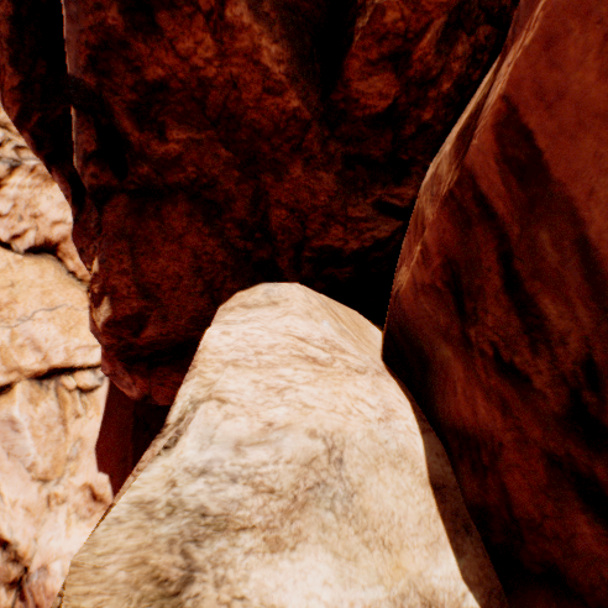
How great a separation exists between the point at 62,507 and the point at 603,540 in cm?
1248

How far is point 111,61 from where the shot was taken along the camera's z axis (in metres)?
4.61

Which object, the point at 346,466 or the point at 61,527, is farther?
the point at 61,527

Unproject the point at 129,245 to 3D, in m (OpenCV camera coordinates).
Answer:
(-2.72, -0.88, 6.09)

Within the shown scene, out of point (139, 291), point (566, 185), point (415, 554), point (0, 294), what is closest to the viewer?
point (566, 185)

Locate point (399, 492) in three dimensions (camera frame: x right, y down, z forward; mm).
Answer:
(770, 1536, 3121)

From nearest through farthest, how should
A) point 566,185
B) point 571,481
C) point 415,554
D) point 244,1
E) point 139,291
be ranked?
point 566,185, point 571,481, point 415,554, point 244,1, point 139,291

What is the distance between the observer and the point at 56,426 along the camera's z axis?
40.7 feet

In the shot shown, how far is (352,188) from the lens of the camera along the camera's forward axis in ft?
20.2

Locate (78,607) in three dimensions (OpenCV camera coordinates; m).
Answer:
(-1.33, 1.79, 2.12)

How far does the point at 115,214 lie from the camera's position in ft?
19.5

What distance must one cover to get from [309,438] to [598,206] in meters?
2.26

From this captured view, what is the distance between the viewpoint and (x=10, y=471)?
11.1 metres

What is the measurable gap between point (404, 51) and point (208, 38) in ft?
7.39

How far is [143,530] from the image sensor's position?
7.73ft

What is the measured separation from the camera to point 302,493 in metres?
2.55

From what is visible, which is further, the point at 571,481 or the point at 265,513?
the point at 571,481

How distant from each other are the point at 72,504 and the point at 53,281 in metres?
9.61

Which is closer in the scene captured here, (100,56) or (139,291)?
(100,56)

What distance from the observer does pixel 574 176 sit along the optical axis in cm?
228

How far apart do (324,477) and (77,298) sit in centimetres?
1598

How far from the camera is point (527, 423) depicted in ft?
9.68

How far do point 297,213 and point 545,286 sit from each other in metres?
4.03
